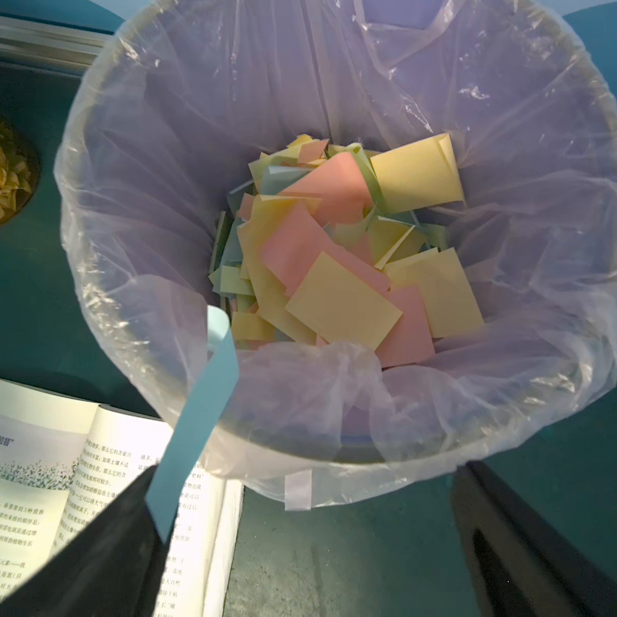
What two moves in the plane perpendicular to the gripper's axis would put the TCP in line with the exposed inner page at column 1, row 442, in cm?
The alignment correction needed for the exposed inner page at column 1, row 442 in the tool frame is 32 centimetres to the left and 20 centimetres down.
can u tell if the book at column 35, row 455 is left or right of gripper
That's left.
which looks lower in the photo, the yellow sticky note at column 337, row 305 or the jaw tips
In the photo, the jaw tips appear lower than the yellow sticky note at column 337, row 305.
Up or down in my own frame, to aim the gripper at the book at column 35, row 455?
In the end effector's frame, the vertical direction toward the book at column 35, row 455 is down.
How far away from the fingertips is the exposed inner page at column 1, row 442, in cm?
My estimate: 43 centimetres.
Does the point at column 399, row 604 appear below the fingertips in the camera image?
Yes.
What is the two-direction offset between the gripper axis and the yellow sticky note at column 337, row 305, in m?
Go 0.02 metres to the right and 0.03 metres down.
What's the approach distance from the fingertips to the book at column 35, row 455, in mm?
186 millimetres in the pointing direction.
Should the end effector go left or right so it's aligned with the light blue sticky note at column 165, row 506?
Confirmed: left.
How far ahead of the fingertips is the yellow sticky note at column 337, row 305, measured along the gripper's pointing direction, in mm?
The yellow sticky note at column 337, row 305: 164 millimetres.
